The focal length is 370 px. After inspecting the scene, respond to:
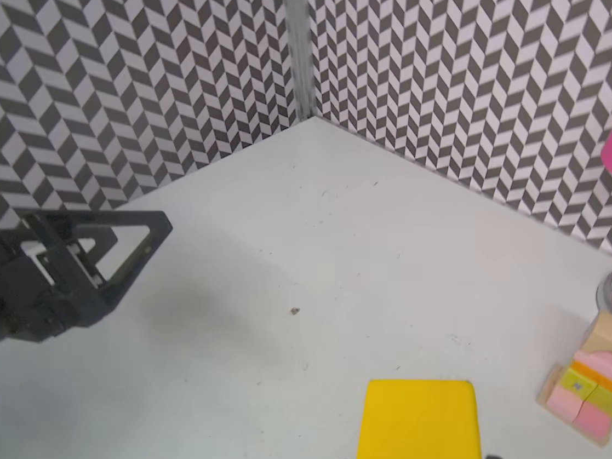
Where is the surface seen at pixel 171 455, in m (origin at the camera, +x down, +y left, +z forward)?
(0.193, 0.117, 0.354)

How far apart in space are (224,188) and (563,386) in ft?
1.834

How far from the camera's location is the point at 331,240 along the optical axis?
1.801 feet

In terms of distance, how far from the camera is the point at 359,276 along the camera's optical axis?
0.493 metres

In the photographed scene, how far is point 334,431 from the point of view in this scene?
34.4 centimetres

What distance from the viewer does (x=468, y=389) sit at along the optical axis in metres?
0.087

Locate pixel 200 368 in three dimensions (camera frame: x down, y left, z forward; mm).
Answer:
(142, 106, 417)

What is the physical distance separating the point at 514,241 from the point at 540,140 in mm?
151

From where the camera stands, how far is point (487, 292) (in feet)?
1.474

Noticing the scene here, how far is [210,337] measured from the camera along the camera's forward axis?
446 millimetres

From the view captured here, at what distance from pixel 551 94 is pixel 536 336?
32.6 cm

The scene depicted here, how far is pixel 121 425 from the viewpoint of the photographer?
0.383 metres

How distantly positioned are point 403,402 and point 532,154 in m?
0.573

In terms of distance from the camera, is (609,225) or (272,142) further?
(272,142)

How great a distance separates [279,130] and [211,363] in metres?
0.582

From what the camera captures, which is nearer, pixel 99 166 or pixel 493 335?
pixel 493 335

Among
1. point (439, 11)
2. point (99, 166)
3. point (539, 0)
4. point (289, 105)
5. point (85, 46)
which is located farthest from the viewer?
point (289, 105)

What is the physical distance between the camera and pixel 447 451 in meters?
0.076

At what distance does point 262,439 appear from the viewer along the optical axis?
0.350 metres

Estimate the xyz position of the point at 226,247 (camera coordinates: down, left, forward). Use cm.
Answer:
(2.8, 10.0, 55.6)

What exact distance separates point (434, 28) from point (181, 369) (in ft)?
1.834

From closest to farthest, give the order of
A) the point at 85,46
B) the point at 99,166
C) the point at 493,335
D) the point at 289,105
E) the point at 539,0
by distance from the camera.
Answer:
the point at 493,335 < the point at 539,0 < the point at 85,46 < the point at 99,166 < the point at 289,105

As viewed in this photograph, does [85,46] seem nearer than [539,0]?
No
